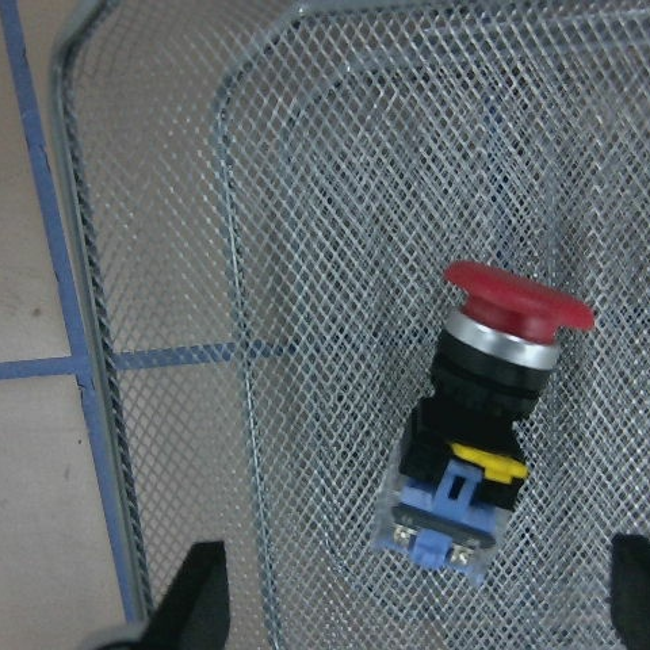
### Are you pointing at the button at 481,408 closely enough that the miss is under 0.05 metres? (Y/N)
Y

### For this image, determine the depth of the button at 481,408. I need it in m. Tell me briefly.
The button at 481,408 sits about 0.195 metres away.

